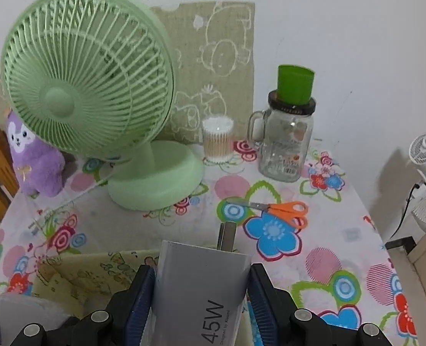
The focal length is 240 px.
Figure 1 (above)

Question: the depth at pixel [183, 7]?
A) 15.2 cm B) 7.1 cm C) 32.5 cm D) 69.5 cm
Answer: C

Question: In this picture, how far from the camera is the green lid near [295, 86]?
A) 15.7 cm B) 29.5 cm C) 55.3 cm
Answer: B

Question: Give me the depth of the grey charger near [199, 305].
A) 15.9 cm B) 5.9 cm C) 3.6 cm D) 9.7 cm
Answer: D

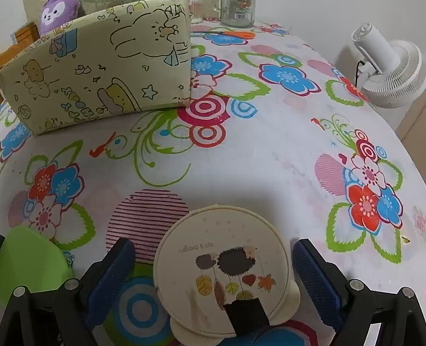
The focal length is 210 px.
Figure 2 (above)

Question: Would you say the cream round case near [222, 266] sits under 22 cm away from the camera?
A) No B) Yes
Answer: B

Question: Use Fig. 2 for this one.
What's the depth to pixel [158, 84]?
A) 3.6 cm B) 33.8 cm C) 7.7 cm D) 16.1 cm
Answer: D

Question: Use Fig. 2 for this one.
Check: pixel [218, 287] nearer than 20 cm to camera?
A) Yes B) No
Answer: A

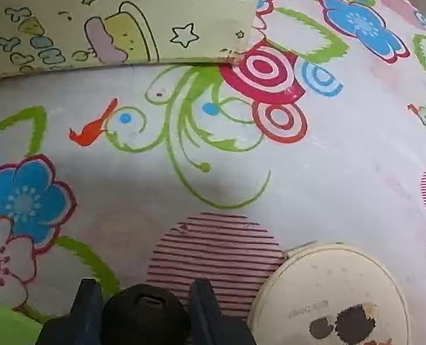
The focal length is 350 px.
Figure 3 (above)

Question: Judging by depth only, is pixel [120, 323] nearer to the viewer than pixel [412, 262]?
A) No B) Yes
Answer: B

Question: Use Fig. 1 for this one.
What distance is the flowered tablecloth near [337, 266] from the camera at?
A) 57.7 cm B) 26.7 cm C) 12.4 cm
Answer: B

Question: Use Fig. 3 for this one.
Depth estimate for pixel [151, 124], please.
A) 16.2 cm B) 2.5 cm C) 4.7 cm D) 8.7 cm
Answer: A

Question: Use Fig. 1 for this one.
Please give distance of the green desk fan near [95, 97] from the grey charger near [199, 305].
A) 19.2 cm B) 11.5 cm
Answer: A

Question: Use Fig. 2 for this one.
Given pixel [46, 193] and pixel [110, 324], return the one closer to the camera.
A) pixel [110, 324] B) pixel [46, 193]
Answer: A

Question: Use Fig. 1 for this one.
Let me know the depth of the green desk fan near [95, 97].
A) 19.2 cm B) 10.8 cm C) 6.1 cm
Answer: A

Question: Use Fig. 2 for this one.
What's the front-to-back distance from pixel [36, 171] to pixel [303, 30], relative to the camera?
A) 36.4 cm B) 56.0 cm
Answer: A

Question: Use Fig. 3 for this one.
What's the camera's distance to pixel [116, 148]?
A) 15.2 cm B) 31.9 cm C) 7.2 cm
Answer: A

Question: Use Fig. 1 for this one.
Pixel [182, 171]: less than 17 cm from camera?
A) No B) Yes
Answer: A

